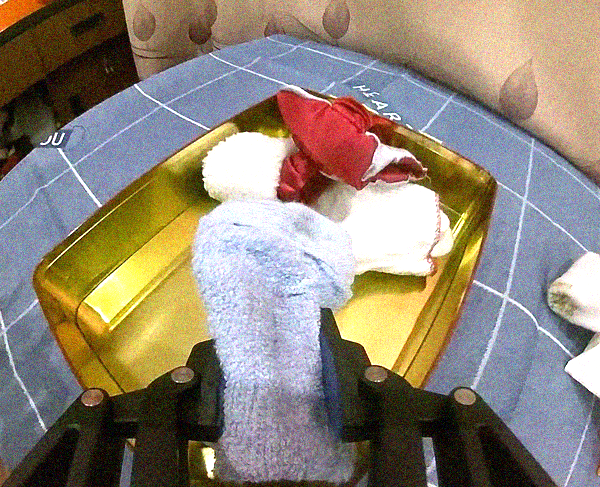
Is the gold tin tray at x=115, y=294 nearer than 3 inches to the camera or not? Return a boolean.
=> False
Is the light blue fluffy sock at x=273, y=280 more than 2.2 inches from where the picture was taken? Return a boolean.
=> True
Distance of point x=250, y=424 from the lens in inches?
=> 3 inches
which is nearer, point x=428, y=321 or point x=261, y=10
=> Point x=428, y=321
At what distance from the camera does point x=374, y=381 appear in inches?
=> 3 inches
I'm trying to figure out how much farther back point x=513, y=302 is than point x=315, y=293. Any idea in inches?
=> 3 inches
